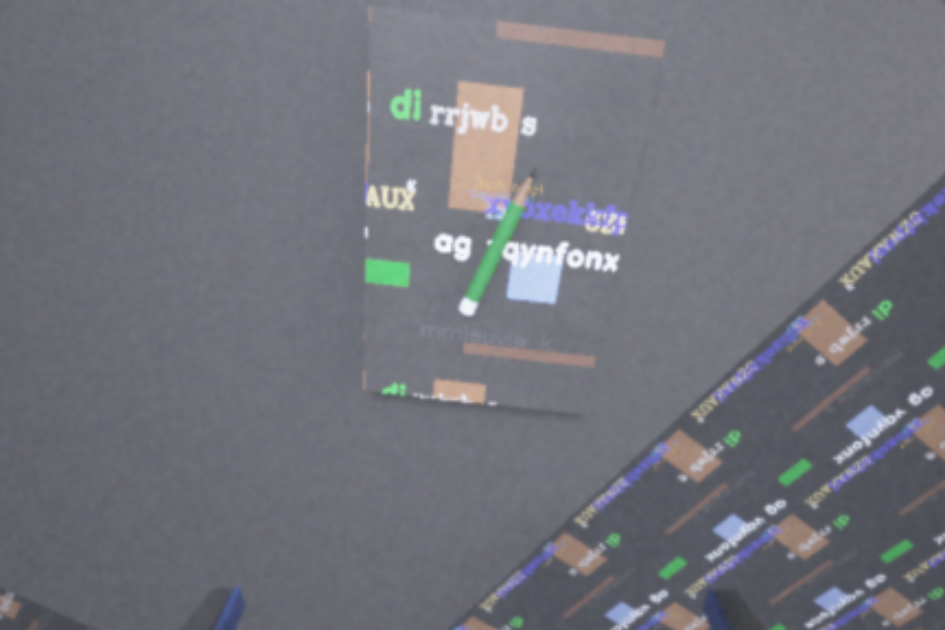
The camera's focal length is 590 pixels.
Q: As the gripper's camera sees it, which way, up or down, to aim at the book @ column 460, row 184?
A: up
Q: Move the end effector until it points at the pen @ column 495, row 248 — how far in each direction, sideways and vertical, in cm?
A: right 1.2 cm / up 0.1 cm
Q: Do you need to move left to be aligned with the spot at column 211, row 182? True or false?
A: true
Q: Is the gripper to the left of the spot at column 488, row 442 in the image? True or false?
A: true
Q: What's the approach distance from the fingertips to the pen @ column 495, row 248, in cm?
A: 26.7 cm
Q: How far to the left or right of where the gripper is pointing is the book @ column 460, row 184, in cm?
A: left 0.9 cm
Q: Looking down the gripper's axis, how far ahead of the tips is the book @ column 460, row 184, in cm?
A: 27.7 cm
